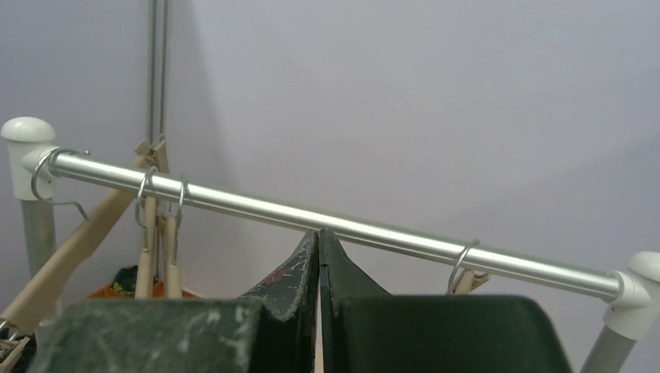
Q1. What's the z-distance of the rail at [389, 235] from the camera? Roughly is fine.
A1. About 25 centimeters.

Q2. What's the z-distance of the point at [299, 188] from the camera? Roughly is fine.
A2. About 74 centimeters.

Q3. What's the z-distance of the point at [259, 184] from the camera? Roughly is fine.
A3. About 77 centimeters.

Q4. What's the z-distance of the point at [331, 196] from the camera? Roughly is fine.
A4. About 72 centimeters.

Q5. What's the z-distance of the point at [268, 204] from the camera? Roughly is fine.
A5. About 25 centimeters.

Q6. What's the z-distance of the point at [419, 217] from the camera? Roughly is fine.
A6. About 68 centimeters.

